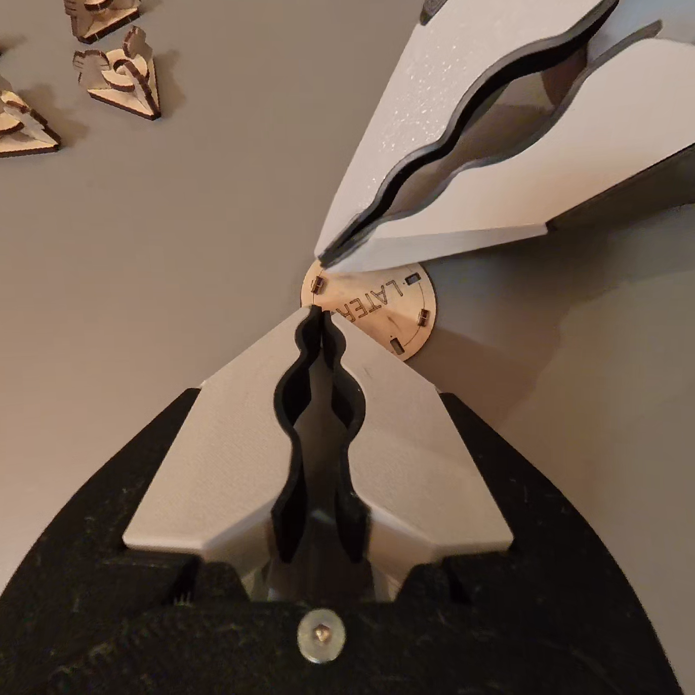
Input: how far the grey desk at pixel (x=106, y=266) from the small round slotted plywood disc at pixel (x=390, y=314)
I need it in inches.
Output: 4.2
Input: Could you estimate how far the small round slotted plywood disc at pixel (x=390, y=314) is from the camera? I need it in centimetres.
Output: 16.0
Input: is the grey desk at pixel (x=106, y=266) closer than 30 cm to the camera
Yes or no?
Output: Yes
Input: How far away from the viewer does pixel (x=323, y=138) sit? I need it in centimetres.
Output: 17.7
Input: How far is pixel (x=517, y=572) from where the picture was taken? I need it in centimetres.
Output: 6.1
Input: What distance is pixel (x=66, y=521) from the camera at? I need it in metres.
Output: 0.064
